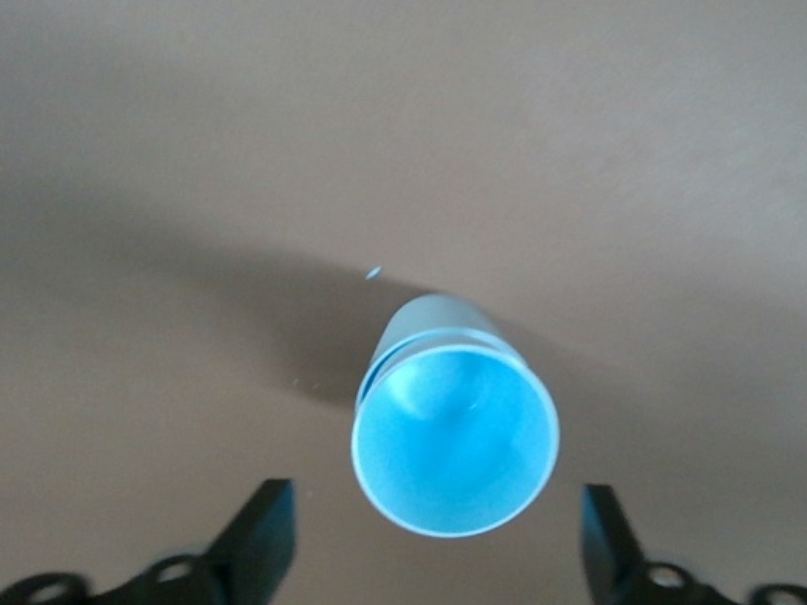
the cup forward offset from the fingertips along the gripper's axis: 5.5 inches
